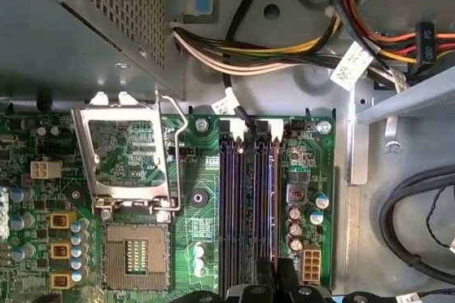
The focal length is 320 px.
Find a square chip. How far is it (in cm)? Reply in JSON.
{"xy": [136, 254], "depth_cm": 19.4}
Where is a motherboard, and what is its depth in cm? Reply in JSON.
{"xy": [84, 261], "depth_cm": 19.2}
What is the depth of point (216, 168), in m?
0.191
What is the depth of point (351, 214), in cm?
20.5
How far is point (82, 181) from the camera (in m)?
0.193
